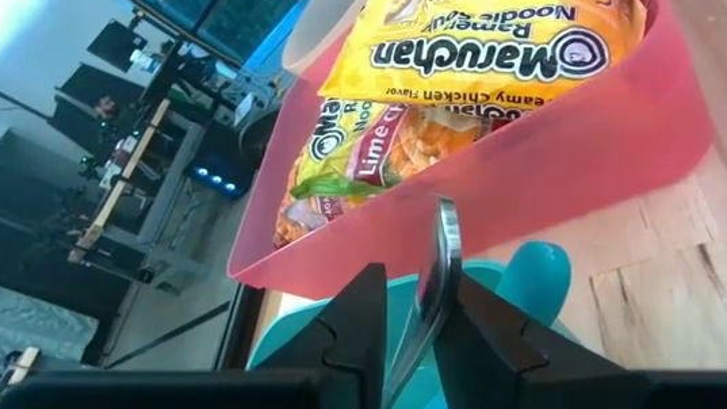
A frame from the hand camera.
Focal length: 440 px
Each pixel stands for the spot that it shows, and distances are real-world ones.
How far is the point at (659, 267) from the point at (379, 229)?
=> 10.7 centimetres.
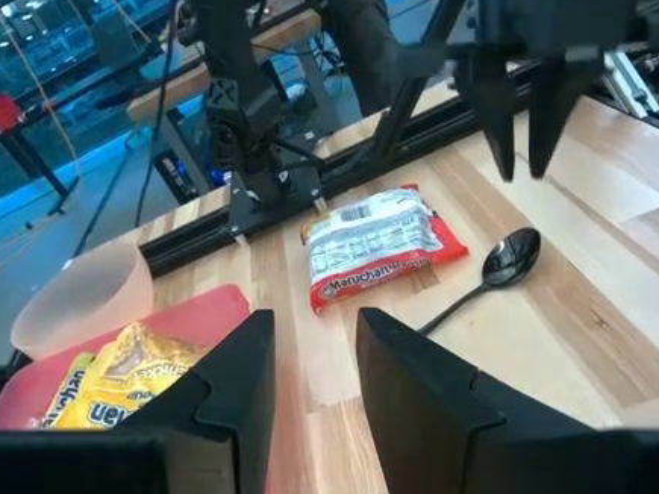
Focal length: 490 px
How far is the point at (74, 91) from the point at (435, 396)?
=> 478.1 centimetres.
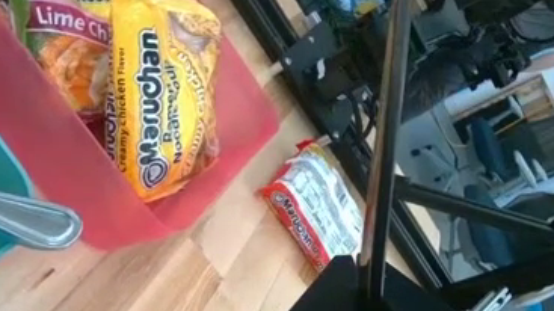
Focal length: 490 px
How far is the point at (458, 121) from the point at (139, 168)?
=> 368.5 centimetres.
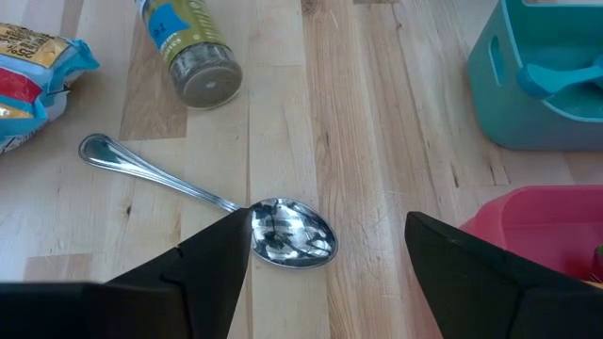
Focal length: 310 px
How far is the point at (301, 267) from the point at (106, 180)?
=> 13.8 centimetres.
